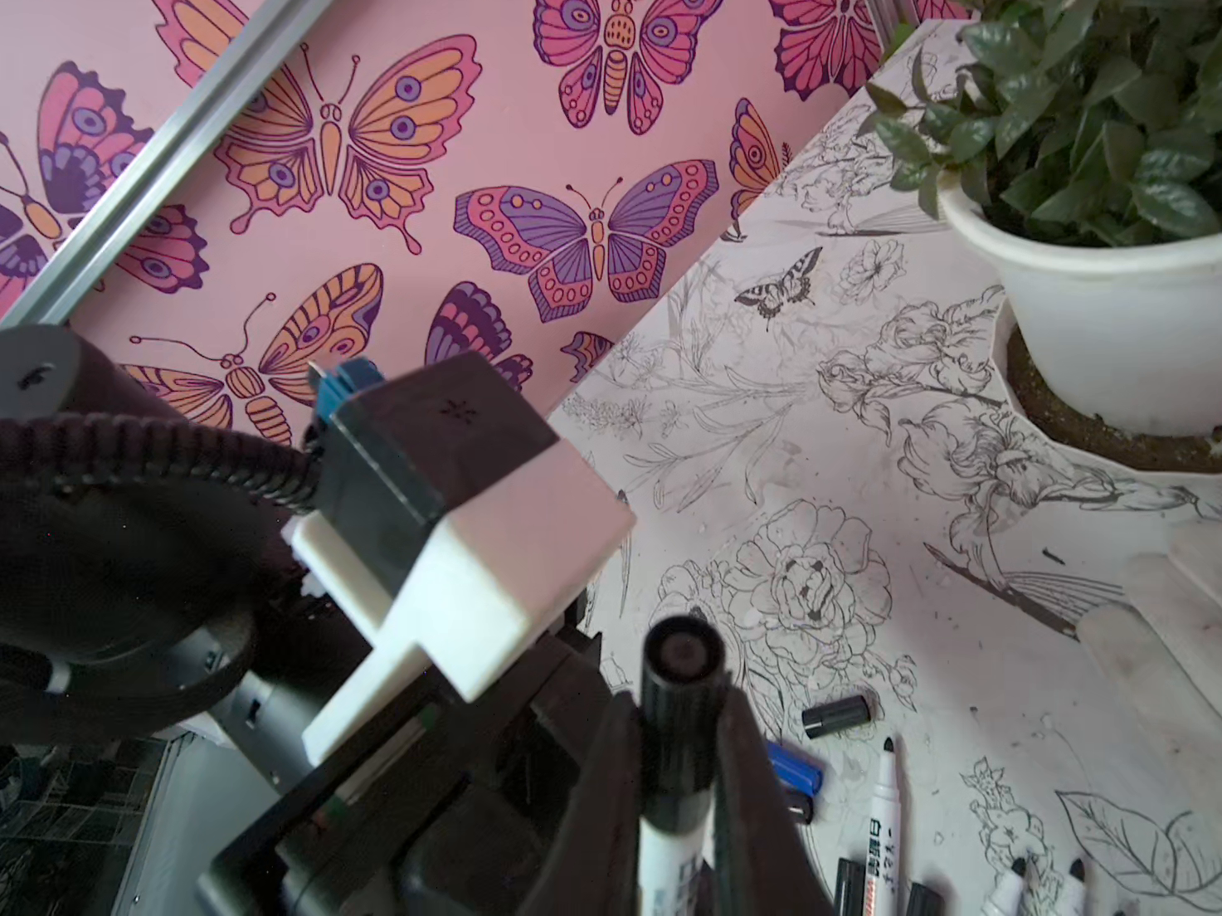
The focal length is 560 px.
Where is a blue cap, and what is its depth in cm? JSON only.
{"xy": [800, 776], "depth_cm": 29.3}
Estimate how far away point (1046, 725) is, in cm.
25.2
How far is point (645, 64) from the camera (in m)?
0.577
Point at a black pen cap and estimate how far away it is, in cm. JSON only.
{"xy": [684, 651], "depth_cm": 8.4}
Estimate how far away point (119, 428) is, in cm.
8.5
